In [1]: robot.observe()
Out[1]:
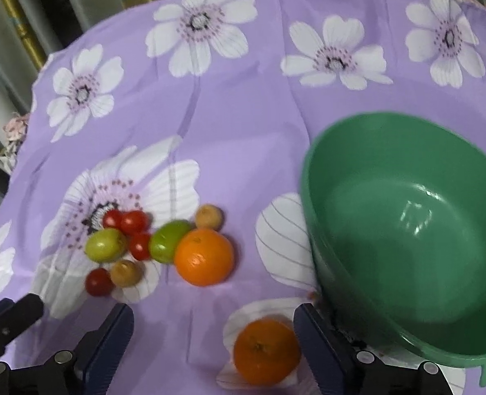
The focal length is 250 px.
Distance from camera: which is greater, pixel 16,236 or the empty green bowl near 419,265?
pixel 16,236

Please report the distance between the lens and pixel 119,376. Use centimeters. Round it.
14

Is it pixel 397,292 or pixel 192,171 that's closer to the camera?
pixel 397,292

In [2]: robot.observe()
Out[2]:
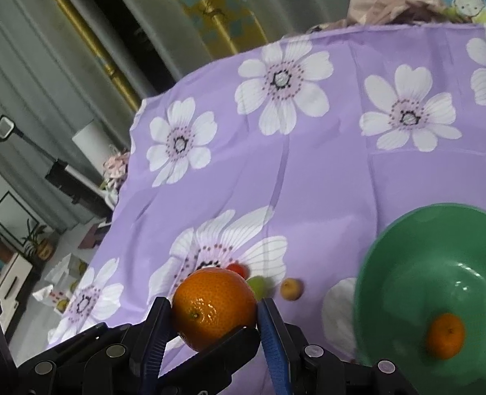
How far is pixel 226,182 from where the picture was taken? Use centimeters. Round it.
53

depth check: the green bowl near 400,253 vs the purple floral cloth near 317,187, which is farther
purple floral cloth

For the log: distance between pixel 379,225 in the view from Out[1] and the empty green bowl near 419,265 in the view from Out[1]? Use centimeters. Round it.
5

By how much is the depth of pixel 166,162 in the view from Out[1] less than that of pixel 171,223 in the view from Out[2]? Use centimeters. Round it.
22

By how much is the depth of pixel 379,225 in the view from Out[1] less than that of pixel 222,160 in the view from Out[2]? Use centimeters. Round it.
41

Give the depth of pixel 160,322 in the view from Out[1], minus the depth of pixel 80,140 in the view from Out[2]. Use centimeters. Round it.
-87

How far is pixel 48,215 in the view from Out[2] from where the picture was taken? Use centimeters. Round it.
188

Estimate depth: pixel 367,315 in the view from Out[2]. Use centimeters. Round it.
19

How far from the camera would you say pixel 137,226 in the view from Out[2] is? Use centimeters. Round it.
54

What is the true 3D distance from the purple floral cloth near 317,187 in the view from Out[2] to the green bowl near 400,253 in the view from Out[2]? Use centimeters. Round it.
19

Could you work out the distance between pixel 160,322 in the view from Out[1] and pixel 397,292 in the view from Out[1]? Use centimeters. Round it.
19

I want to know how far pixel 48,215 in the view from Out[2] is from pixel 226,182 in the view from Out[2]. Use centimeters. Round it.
226

